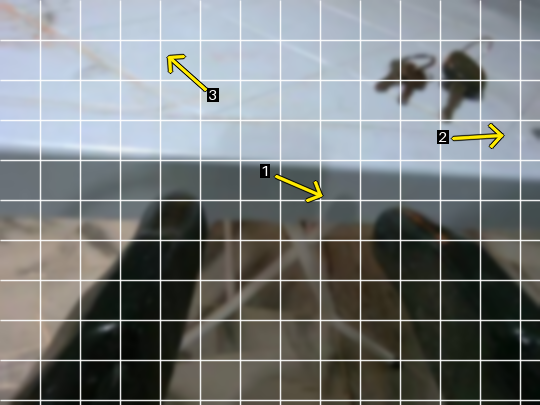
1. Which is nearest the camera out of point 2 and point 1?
Point 1.
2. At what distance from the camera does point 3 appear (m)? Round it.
About 0.19 m.
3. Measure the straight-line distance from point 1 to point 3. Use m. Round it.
About 0.12 m.
